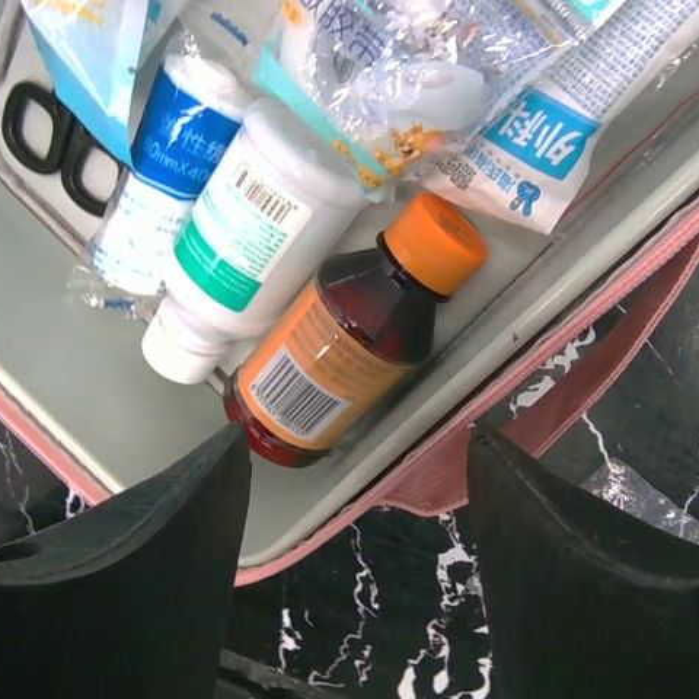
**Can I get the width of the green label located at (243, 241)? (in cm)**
Something like 3.2cm.

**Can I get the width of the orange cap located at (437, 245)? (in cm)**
Something like 2.7cm.

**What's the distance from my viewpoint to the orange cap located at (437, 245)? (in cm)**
The camera is 17.8cm from the orange cap located at (437, 245).

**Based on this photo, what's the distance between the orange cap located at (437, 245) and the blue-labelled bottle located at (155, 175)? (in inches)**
My estimate is 3.8in.

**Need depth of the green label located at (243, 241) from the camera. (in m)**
Roughly 0.189m.

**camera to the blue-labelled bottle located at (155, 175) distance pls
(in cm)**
It's roughly 20.5cm from the lens.

